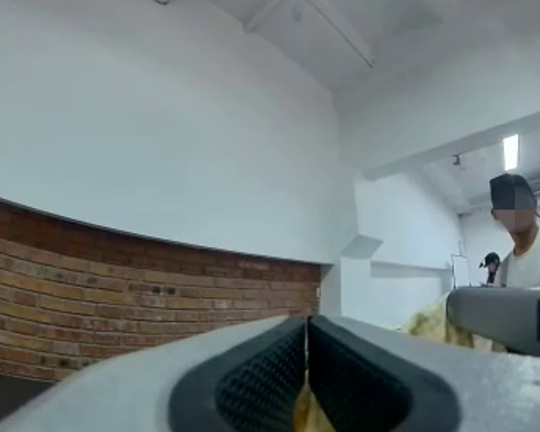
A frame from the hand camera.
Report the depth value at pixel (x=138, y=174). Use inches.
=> 39.1 in
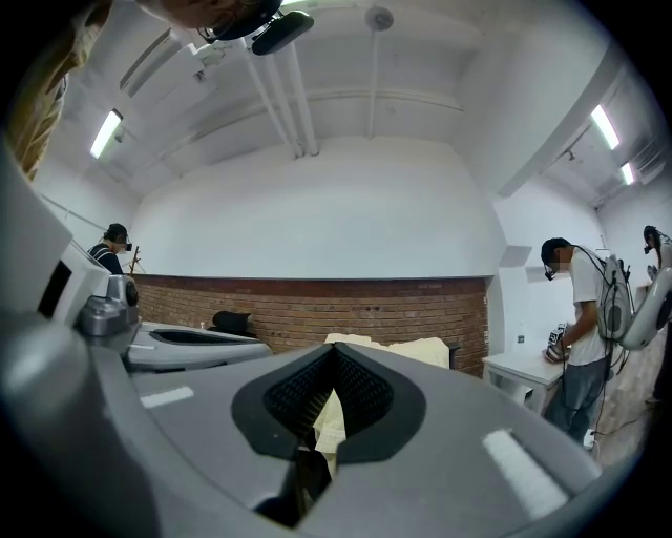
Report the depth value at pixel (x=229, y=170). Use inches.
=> 64.9 in
